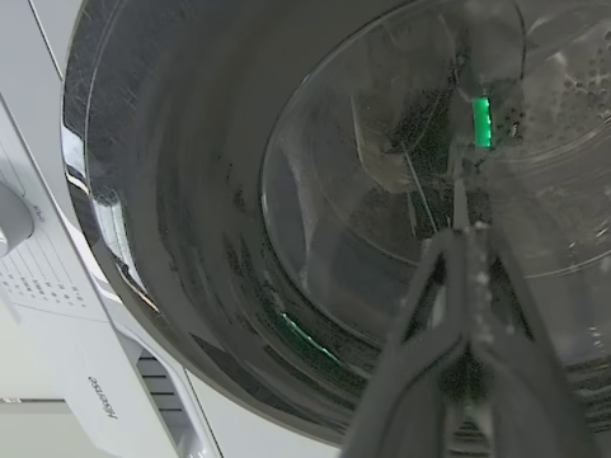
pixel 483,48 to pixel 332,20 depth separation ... 2 inches.
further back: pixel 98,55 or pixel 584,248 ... Pixel 584,248.
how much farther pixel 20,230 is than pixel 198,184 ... 5 inches.
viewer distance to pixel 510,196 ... 16 inches.
